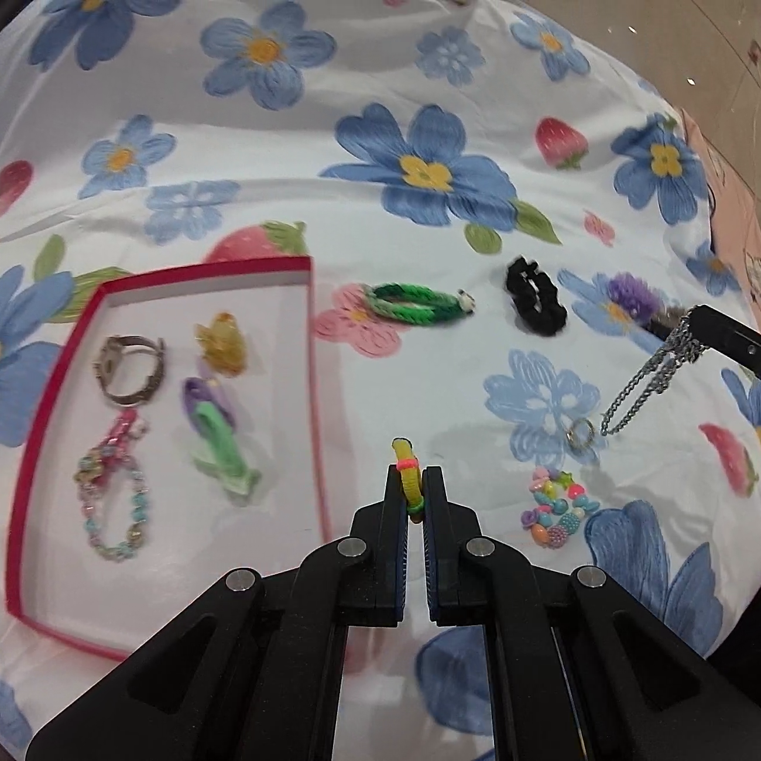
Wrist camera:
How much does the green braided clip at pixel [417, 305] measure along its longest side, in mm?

88 mm.

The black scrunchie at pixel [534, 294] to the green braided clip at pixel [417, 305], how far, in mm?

115 mm.

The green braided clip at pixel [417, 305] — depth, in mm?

296 mm.

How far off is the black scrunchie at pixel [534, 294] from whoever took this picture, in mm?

320 mm.

